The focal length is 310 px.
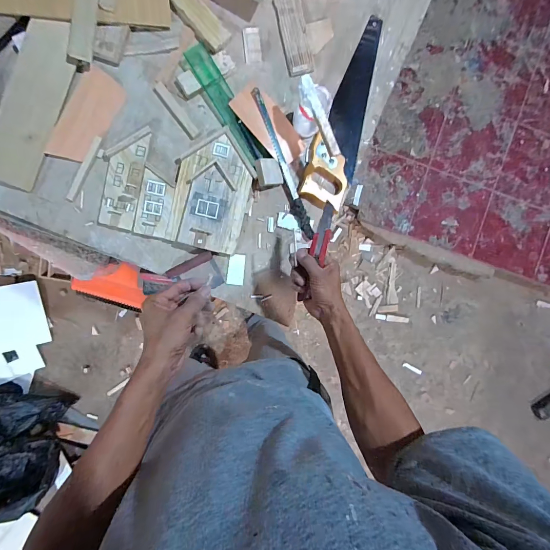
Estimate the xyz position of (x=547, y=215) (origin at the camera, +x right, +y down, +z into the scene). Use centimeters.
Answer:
(117.7, -25.6, 132.5)

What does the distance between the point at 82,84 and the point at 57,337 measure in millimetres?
1125

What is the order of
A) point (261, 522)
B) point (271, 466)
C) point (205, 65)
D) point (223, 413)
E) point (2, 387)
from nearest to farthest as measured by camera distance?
point (261, 522)
point (271, 466)
point (223, 413)
point (205, 65)
point (2, 387)

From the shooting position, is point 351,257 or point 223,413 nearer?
point 223,413

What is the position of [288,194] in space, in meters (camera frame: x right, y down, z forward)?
(0.027, -0.168, 0.644)

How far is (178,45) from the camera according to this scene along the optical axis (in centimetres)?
61.3

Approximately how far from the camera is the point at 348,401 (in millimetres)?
463

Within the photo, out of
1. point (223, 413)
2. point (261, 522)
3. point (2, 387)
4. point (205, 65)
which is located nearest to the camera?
point (261, 522)

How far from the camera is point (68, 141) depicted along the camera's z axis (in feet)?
1.971

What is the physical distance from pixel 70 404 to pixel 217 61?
57.27 inches

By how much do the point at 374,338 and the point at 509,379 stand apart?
68.6cm

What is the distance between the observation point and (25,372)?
1316 mm

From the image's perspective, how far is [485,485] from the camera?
0.281m

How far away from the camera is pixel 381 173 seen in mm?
1280

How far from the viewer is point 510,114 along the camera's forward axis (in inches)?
51.75

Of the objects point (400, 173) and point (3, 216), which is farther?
point (400, 173)

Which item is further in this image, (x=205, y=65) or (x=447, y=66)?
(x=447, y=66)

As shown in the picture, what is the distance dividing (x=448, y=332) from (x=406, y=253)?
0.432 meters

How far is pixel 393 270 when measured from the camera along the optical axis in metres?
1.395

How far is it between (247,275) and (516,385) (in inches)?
60.15

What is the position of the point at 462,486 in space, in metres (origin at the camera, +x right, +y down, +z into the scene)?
(0.180, 0.203, 0.295)

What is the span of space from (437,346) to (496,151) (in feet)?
2.911

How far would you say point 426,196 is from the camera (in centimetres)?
128.7
